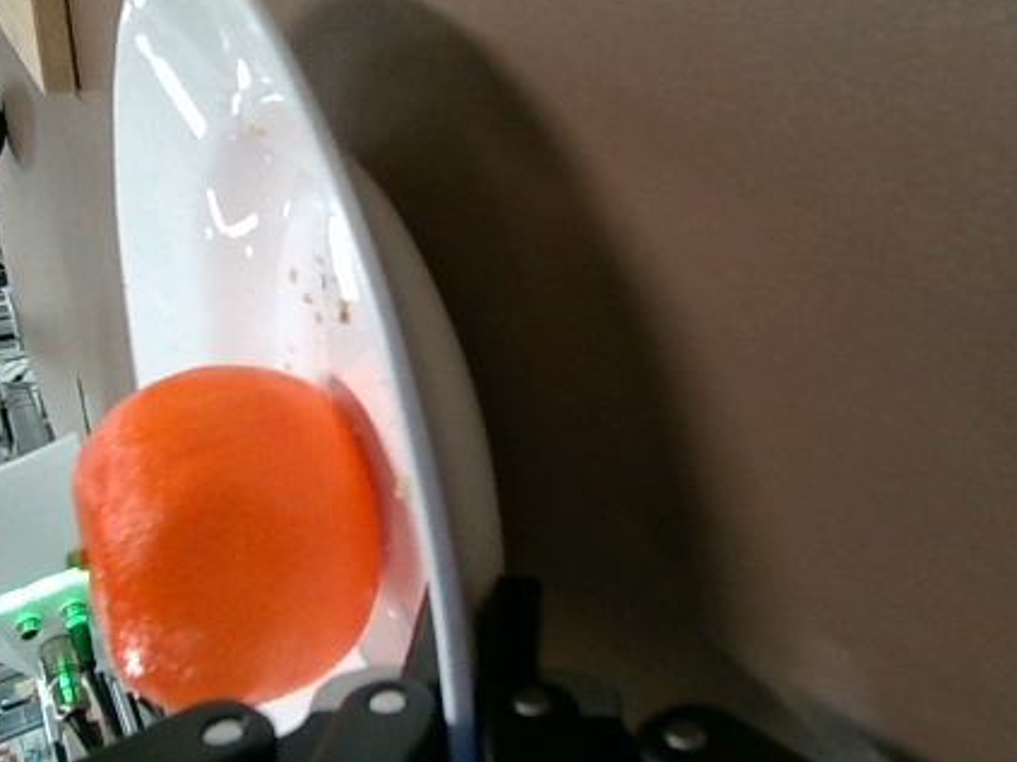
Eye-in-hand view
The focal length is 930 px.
The width across the orange located at (224, 503) works out to 5 centimeters.
Out of the plate and the orange located at (224, 503), closest to the camera is the orange.
